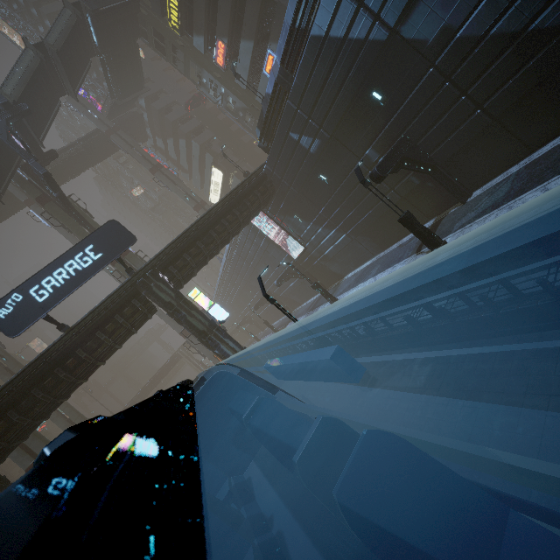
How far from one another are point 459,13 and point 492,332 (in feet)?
40.9

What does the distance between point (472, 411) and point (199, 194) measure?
79047 mm

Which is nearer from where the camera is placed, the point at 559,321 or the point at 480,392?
the point at 559,321

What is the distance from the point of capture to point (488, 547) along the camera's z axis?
1182 millimetres

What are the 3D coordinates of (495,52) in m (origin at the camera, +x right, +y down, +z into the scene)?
(8.41, -8.88, 10.91)

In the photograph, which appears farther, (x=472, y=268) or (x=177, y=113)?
(x=177, y=113)

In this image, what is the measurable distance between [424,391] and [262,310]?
43.7 meters

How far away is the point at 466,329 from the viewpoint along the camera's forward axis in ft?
24.3

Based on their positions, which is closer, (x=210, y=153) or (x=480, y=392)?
(x=480, y=392)

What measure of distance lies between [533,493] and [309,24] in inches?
776

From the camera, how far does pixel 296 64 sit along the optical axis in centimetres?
1638

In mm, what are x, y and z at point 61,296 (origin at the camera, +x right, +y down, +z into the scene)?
(-11567, 858, 14836)

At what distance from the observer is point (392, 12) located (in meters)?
11.9

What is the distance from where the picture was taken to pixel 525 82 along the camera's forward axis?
36.2 ft

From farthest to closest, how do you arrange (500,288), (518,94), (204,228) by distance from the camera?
(204,228) → (518,94) → (500,288)

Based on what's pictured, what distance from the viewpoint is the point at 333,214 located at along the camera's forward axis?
74.0 ft

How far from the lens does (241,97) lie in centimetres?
3444

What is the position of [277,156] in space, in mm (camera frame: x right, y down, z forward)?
(-170, -9597, 21703)

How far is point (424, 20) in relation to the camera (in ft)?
38.1

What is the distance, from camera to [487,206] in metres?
12.5

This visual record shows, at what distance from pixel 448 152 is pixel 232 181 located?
137 ft

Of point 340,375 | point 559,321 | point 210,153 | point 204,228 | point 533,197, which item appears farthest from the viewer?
point 210,153

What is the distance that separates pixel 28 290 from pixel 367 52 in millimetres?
20702
